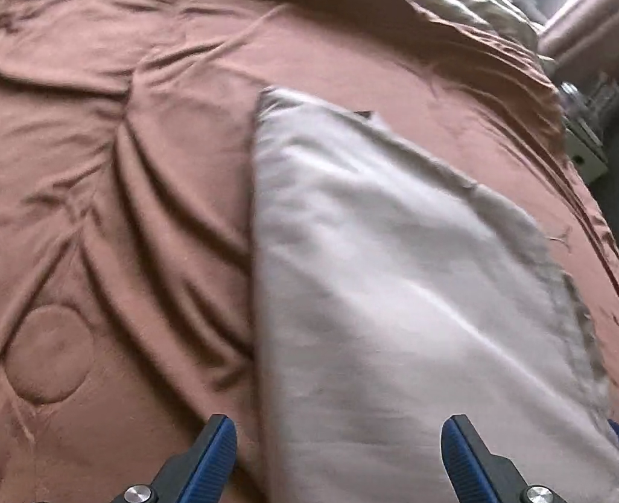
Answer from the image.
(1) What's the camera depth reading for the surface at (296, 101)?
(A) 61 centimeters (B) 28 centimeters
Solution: (B) 28 centimeters
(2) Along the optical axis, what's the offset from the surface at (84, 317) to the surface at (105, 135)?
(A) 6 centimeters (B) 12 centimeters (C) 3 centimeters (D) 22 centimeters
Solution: (A) 6 centimeters
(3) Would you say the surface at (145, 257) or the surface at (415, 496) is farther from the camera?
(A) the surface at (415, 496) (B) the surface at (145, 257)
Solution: (B) the surface at (145, 257)
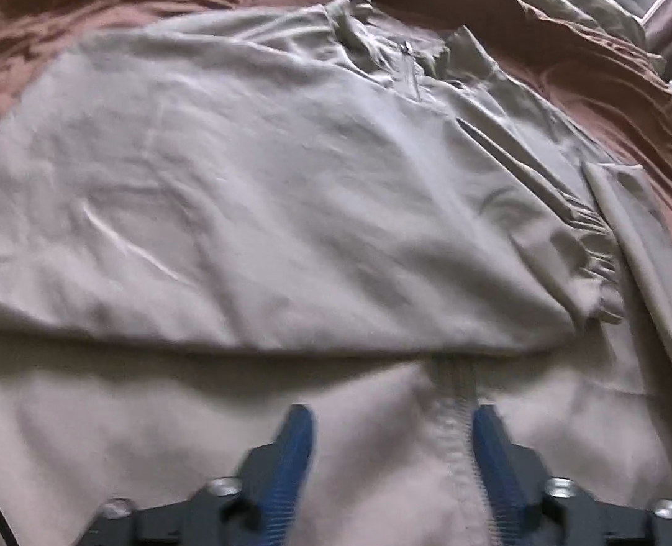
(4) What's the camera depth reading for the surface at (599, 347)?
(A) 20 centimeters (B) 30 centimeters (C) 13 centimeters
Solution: (A) 20 centimeters
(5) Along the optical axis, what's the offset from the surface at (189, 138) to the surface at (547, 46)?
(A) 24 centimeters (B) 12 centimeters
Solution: (A) 24 centimeters
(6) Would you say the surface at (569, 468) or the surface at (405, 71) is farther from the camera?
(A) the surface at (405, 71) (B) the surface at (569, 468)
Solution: (A) the surface at (405, 71)
